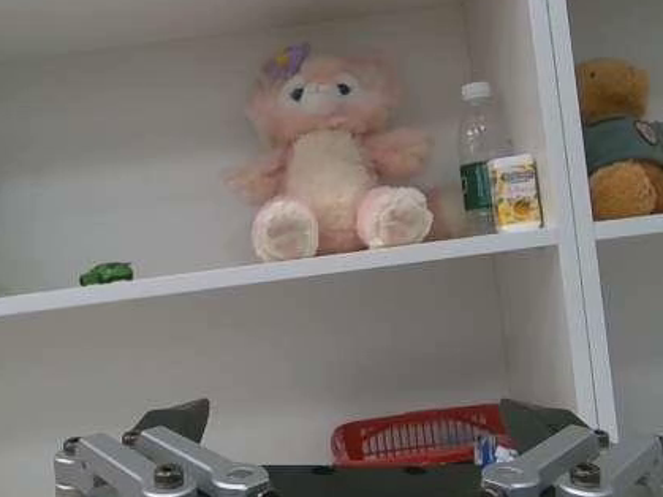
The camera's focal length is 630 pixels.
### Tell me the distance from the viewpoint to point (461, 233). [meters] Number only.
0.831

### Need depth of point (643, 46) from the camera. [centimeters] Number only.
87.7

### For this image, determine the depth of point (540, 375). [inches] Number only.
29.0

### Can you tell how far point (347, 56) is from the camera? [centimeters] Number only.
86.6

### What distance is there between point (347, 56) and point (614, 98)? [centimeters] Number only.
34.9

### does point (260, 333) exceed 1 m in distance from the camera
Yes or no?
no

